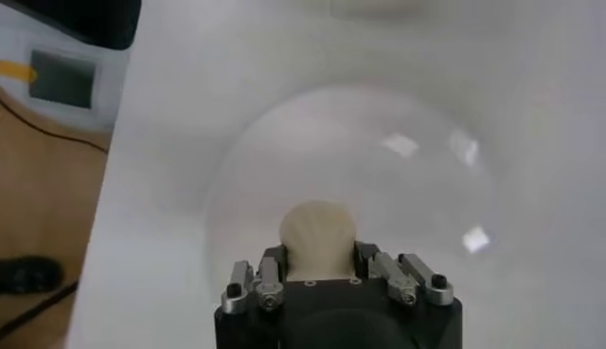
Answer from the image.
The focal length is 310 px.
Prompt: Distance of the spot at 178,142 from the lens? (Unit: centimetres) Format: JSON
Response: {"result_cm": 32.5}

Prompt: What distance is the spot at 545,324 from the camera at? (Unit: centimetres) Format: JSON
Response: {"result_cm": 35.3}

Prompt: the spot at 145,70 or the spot at 54,207 nearer to camera
Format: JSON
Response: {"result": "spot at 145,70"}

Prompt: Give the depth of the spot at 508,68 relative to the camera. (Unit: centimetres) Format: JSON
Response: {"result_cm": 35.2}

